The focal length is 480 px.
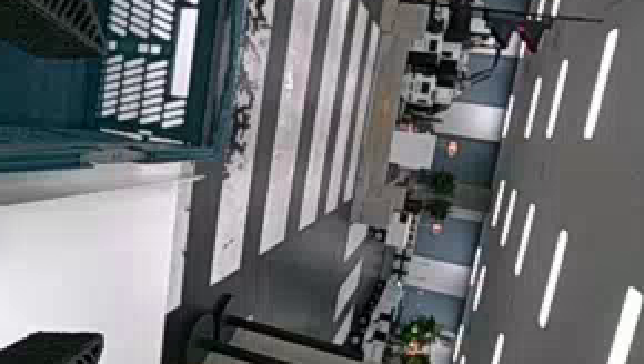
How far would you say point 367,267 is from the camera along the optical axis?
10.17 m

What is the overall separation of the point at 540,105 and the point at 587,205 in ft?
14.89

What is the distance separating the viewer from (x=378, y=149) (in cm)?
738.1

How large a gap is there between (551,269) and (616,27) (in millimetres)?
2997

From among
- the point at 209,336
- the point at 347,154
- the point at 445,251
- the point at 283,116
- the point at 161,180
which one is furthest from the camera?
the point at 445,251

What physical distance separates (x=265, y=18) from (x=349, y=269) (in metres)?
5.50

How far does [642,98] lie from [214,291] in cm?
423.3

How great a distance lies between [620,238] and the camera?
438.6cm

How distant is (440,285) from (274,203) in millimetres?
11996

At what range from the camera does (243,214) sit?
9.835 ft

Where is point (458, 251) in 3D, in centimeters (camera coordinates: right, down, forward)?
(397.2, 206.3, 1440.2)

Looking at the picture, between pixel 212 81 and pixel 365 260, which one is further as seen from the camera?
pixel 365 260

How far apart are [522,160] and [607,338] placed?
6579 millimetres

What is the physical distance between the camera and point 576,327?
5.01m

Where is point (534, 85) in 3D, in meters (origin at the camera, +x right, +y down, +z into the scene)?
(4.531, -2.071, 10.751)

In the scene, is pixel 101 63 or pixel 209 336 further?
pixel 209 336

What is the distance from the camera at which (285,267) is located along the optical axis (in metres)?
4.13

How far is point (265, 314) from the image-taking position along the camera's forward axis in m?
3.81

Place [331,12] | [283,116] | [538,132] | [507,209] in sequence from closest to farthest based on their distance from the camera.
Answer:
[283,116] → [331,12] → [538,132] → [507,209]

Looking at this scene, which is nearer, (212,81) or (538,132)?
(212,81)

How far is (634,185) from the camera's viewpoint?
4.35 metres

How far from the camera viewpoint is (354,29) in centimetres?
496.3

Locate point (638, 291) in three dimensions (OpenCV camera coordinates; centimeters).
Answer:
(238.3, 83.6, 378.5)
